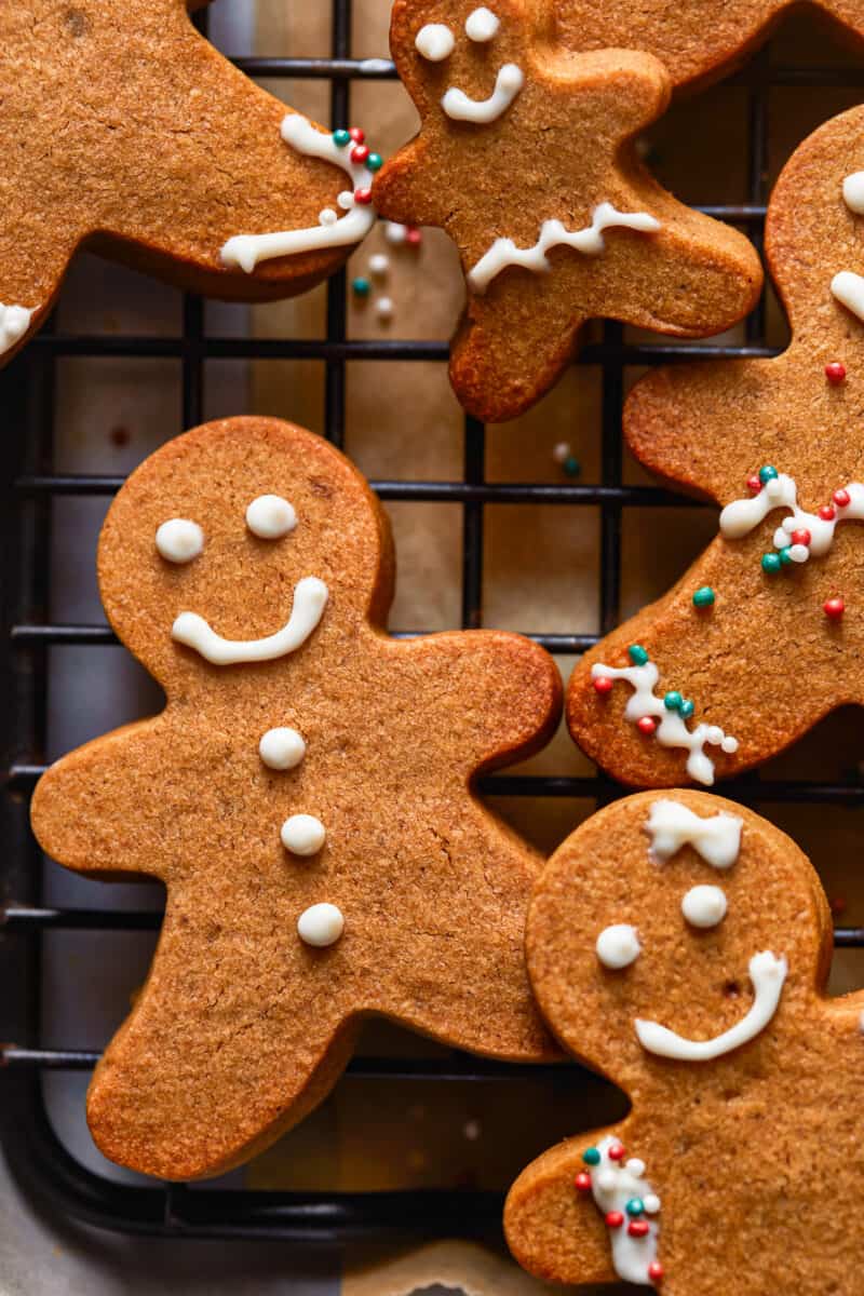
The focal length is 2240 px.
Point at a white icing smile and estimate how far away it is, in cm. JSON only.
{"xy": [732, 1037], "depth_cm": 25.6}
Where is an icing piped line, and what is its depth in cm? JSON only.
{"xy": [556, 239], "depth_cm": 26.6}
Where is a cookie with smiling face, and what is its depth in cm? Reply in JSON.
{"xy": [292, 802], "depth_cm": 26.7}
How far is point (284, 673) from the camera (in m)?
0.268
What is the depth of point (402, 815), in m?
0.267
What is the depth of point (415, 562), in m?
0.297
